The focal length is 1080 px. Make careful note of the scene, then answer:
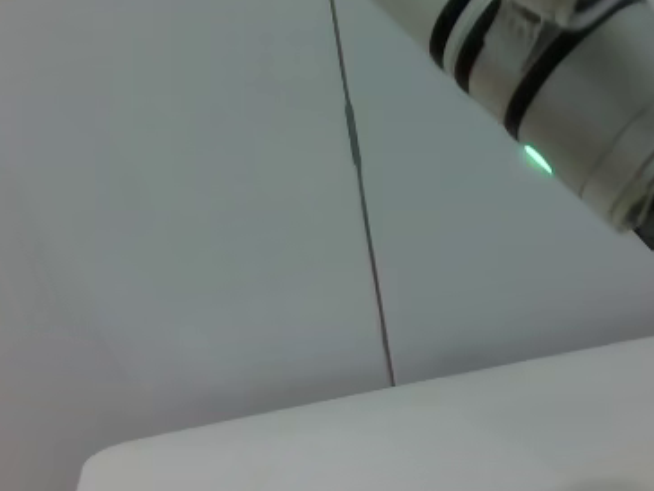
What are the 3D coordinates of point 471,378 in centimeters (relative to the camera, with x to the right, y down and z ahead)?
(10.5, 9.6, 79.4)

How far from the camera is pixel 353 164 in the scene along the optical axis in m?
0.768

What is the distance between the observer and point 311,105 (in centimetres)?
75.3

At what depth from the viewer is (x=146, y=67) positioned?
737 mm

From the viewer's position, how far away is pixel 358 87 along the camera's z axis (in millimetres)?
753

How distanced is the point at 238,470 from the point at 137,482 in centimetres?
6.5

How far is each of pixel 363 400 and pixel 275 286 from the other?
0.102 m

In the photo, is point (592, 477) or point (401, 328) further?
point (401, 328)

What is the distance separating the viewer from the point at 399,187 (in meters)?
0.775

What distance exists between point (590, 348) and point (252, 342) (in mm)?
255

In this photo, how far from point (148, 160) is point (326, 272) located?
15.0 centimetres

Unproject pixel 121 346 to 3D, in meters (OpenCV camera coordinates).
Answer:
(-0.147, 0.072, 0.785)

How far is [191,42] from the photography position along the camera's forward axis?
0.735 m

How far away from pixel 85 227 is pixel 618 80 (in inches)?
19.13

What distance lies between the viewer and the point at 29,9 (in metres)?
0.721

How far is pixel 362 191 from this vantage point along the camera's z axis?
30.45 inches

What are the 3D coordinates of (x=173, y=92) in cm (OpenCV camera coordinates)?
(-10.6, -10.5, 74.3)

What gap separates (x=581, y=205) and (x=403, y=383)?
0.186 meters

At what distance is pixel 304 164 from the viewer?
30.08 inches

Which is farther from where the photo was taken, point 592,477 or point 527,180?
point 527,180
